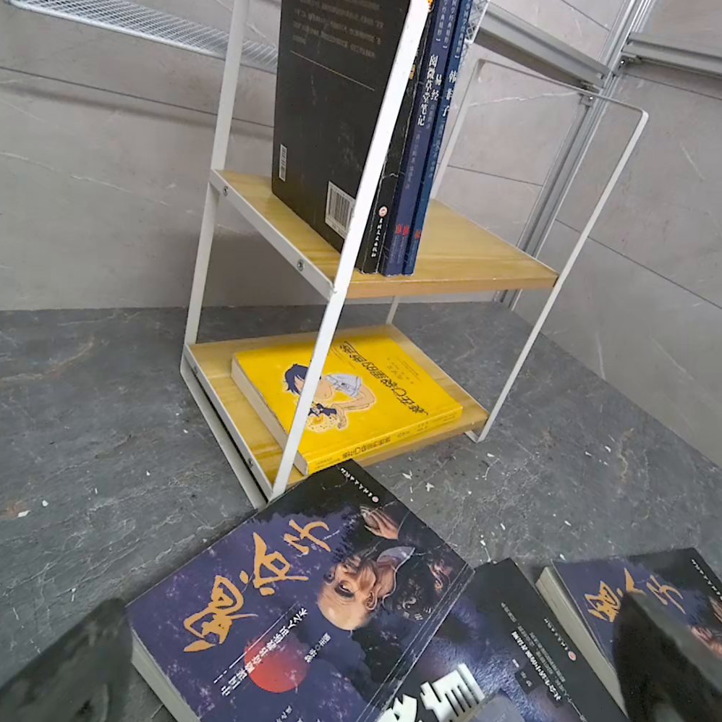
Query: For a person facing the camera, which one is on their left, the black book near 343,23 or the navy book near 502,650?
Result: the navy book
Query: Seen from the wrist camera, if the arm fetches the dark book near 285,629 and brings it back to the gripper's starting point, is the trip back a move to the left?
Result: no
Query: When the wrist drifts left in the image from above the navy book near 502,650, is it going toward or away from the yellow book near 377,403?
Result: toward
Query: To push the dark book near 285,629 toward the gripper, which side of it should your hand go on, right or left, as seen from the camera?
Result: left
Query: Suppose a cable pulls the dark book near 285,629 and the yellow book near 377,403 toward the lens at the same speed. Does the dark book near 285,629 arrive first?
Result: yes
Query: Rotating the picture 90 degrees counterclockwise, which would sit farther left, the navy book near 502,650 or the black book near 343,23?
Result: the black book
